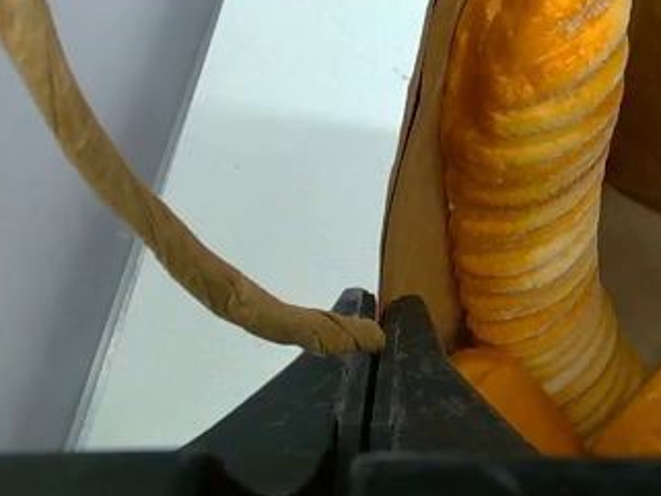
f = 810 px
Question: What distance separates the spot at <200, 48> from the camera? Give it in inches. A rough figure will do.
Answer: It's 20 in away.

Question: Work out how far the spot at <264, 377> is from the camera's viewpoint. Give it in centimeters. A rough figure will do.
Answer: I'd say 43 cm.

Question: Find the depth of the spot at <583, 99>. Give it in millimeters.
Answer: 179 mm, roughly.

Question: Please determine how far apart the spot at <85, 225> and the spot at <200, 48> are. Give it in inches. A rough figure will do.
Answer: Best guess: 5 in.

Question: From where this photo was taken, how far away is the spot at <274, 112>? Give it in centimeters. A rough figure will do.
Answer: About 47 cm.

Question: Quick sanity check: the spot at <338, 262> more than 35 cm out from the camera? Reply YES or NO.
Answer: YES

